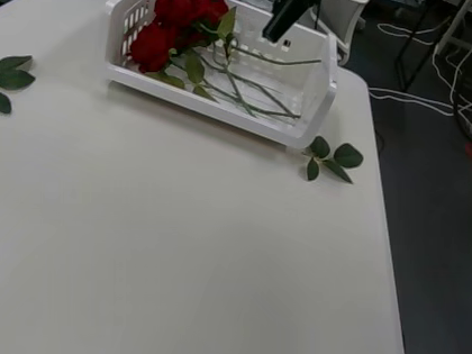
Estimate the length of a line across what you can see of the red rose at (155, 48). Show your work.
Real size ≈ 5.9 cm
Opposite edges: (135, 40), (169, 54)
Apparent size = √((169 − 135)² + (54 − 40)²) = 37 px
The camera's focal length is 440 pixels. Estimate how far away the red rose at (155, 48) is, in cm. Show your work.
Depth = focal length × real size ÷ apparent size = 440 × 5.9 ÷ 37 = 70.2 cm
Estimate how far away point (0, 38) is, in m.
0.705
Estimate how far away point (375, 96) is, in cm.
274.1
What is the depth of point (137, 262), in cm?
47.7
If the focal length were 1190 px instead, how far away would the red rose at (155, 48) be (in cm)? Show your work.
Depth = focal length × real size ÷ apparent size = 1190 × 5.9 ÷ 37 = 189.8 cm
